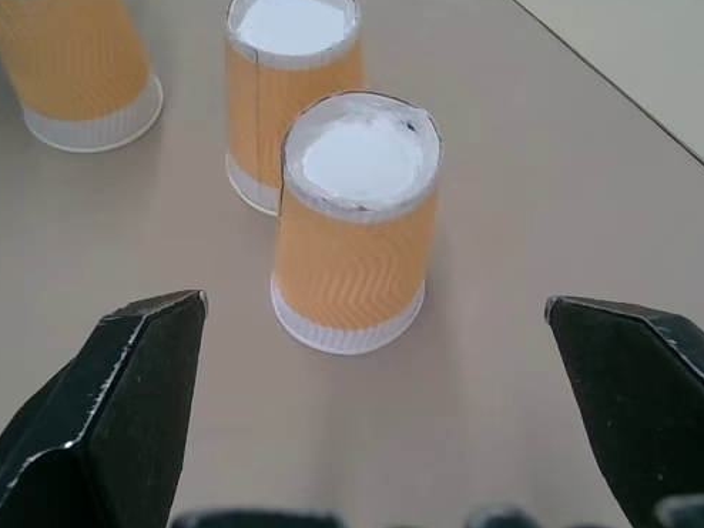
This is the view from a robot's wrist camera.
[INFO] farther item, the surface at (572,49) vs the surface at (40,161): The surface at (572,49)
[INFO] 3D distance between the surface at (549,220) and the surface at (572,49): 14.2 centimeters
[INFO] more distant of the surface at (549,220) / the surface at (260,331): The surface at (549,220)
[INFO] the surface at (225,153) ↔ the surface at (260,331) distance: 10.2 centimeters
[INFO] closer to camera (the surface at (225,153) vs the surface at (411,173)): The surface at (411,173)
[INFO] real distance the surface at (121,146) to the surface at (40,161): 4.0 centimeters
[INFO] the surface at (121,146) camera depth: 28.3 centimeters
